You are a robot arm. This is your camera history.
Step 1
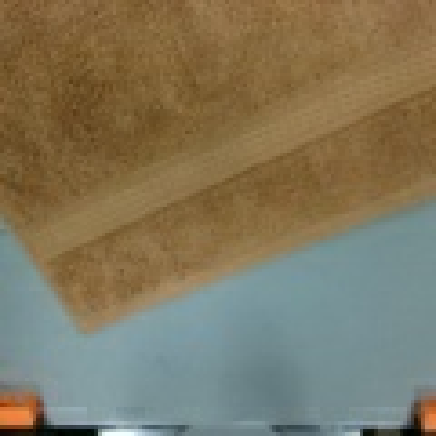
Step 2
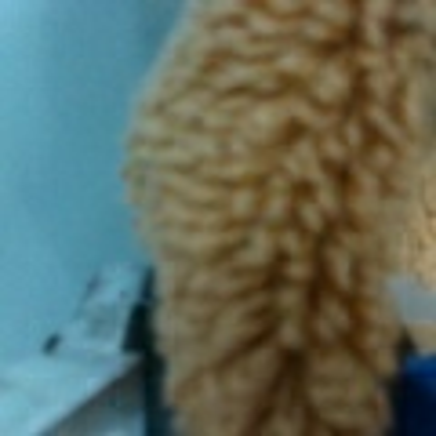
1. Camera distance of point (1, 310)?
112 mm
